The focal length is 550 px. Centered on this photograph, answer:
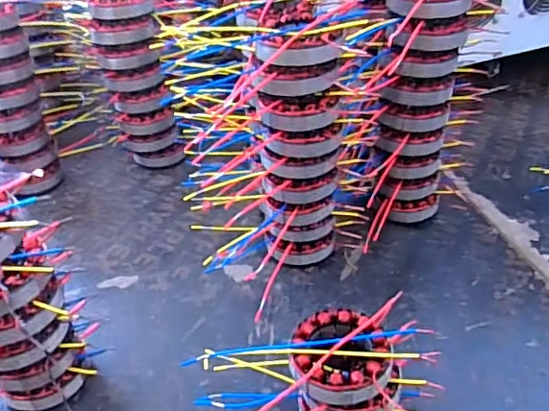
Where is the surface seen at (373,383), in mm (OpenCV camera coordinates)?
(78, 142, 436)

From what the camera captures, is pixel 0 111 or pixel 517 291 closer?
pixel 517 291

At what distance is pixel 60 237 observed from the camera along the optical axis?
729mm

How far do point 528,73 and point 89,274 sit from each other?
89.4 cm

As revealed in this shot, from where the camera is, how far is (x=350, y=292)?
63.9cm

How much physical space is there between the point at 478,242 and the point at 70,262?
517 millimetres

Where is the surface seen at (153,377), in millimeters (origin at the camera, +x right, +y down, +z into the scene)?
(-123, 175, 553)

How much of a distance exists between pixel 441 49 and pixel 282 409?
0.408 m

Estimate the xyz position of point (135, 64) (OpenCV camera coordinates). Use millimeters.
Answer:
(-192, -194, 763)

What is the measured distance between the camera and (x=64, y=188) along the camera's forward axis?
2.669 ft

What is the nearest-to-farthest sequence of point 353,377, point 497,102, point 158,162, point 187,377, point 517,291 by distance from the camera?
1. point 353,377
2. point 187,377
3. point 517,291
4. point 158,162
5. point 497,102

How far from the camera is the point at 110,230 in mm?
744

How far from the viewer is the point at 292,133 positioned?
1.838 feet

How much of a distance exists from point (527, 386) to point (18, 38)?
72.3cm

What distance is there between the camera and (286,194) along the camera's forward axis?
609 millimetres

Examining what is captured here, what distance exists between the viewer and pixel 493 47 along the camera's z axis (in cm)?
98.4

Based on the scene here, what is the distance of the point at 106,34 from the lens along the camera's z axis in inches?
29.44

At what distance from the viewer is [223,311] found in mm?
624

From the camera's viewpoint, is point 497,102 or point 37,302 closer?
point 37,302

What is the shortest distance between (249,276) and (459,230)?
0.910 feet

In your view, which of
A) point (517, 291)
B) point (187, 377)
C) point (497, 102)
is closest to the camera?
point (187, 377)

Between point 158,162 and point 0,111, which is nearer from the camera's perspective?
point 0,111

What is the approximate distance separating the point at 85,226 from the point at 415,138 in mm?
448
